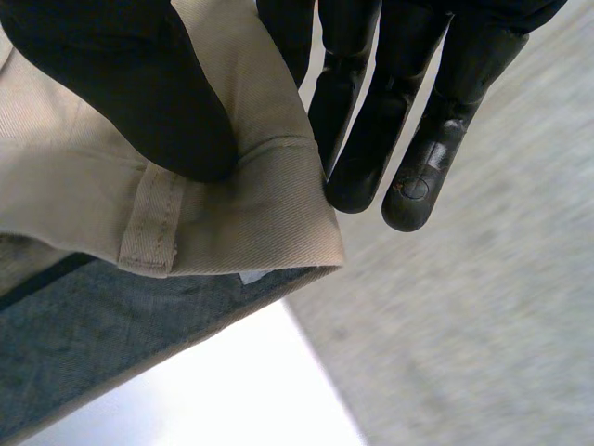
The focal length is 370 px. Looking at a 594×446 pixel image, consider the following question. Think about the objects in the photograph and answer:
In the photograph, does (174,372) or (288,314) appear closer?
(174,372)

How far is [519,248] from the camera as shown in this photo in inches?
23.70

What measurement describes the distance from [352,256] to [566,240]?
0.356 m

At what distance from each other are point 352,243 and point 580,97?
44.6 centimetres

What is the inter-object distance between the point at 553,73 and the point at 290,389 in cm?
68.8

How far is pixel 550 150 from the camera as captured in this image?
0.591m

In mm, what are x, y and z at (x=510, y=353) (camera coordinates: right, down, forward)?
(358, 220, 598)

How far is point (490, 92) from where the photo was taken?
0.636 metres

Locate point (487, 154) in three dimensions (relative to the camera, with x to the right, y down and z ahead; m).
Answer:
(0.337, -0.113, 0.632)

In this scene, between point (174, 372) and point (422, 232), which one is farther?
point (422, 232)

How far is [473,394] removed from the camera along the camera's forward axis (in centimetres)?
61.8

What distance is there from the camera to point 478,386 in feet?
2.019

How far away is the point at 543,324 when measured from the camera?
0.580 m

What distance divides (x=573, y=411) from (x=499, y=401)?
0.098 m

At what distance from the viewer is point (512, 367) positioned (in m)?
0.595

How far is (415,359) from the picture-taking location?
26.14 inches

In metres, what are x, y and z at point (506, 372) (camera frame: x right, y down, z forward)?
(0.351, 0.251, 0.599)

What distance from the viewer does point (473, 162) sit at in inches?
25.23

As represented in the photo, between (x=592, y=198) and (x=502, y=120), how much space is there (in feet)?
0.604

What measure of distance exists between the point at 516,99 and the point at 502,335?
15.71 inches
